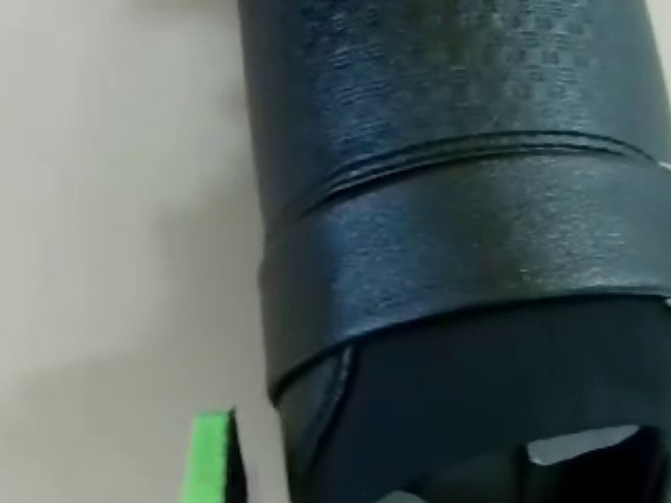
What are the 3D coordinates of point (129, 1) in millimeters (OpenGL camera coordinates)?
(-47, 58, -165)

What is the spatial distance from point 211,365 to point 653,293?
12.1 cm

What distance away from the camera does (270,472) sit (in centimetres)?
20.6

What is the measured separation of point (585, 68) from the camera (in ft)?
0.371

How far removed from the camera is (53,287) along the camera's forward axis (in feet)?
0.597

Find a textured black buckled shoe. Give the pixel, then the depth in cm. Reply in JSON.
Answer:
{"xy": [459, 83], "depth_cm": 11.0}

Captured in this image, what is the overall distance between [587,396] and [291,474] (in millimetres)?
45

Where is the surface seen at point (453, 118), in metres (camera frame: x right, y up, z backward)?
(0.017, 0.019, -0.109)

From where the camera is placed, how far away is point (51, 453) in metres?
0.195

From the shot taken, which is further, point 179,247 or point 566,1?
point 179,247

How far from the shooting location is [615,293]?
104 mm

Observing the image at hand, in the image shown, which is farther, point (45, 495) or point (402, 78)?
point (45, 495)

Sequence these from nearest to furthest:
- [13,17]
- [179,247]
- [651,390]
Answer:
[651,390] → [13,17] → [179,247]

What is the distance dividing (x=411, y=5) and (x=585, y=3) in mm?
30

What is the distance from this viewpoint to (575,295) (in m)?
0.103

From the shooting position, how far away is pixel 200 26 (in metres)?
0.170

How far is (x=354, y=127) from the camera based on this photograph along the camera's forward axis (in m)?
0.113

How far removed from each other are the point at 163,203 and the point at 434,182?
9.2 cm
